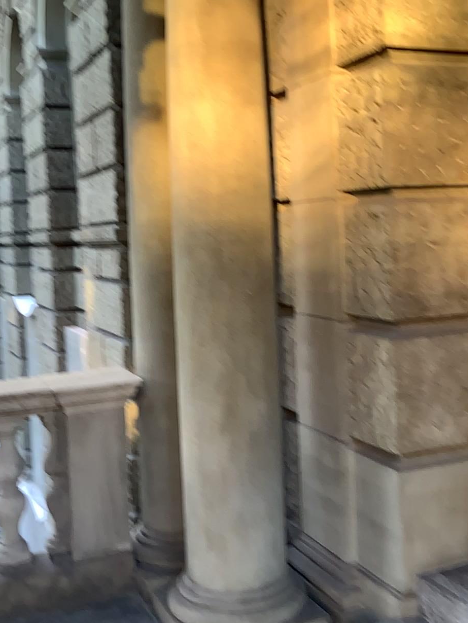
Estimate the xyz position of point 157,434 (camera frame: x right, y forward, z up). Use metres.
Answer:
(-0.36, 3.89, -0.57)

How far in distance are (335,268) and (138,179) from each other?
1.09 metres

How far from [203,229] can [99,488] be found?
4.50 feet

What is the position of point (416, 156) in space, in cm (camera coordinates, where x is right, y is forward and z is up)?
(69, 305, 59)

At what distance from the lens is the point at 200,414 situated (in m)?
3.22

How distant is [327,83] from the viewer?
3.28 metres

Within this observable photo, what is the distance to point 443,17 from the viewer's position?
3052mm

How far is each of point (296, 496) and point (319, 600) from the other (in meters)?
0.48

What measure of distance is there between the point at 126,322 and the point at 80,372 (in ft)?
1.02

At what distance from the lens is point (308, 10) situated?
11.1 ft

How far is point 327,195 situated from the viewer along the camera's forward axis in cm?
335

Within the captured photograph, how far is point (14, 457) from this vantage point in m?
3.74

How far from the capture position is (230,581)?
3297 mm

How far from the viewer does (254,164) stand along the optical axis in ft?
10.6

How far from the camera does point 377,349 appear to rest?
3074mm

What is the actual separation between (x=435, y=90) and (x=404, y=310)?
2.79 ft

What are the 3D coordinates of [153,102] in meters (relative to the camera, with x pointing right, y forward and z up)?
(-0.37, 3.73, 0.96)
